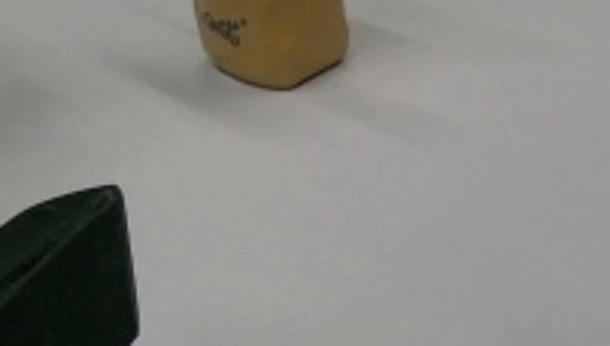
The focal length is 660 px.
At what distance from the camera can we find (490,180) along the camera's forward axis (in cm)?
26.6

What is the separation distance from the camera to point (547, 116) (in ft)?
0.980

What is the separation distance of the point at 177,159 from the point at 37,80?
5.34 inches

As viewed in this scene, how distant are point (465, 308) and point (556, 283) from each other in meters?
0.033

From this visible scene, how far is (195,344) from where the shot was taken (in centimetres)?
21.9

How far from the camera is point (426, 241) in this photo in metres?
0.242

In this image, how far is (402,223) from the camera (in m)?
0.253

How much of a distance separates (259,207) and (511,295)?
10.8cm

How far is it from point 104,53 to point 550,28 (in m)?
0.268

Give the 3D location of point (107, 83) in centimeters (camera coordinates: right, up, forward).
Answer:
(-10.7, 4.9, 38.3)

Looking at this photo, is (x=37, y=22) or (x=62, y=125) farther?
(x=37, y=22)

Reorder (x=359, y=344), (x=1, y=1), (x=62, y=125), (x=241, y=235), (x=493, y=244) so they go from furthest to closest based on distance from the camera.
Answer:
(x=1, y=1) > (x=62, y=125) > (x=241, y=235) > (x=493, y=244) > (x=359, y=344)

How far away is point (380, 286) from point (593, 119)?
5.56 inches

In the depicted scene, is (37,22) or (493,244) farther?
(37,22)

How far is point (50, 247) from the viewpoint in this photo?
7.5 centimetres

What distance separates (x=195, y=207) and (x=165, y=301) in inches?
2.05

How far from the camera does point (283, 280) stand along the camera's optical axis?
23.6cm

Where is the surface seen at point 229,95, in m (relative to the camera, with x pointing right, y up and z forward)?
(-0.038, 0.041, 0.356)

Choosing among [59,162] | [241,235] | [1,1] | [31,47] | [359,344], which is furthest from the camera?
[1,1]

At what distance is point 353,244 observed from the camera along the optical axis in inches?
9.68

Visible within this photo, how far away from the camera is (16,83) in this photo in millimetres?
395

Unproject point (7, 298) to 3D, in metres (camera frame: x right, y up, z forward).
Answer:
(-0.028, -0.012, 0.067)

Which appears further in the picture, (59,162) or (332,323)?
(59,162)
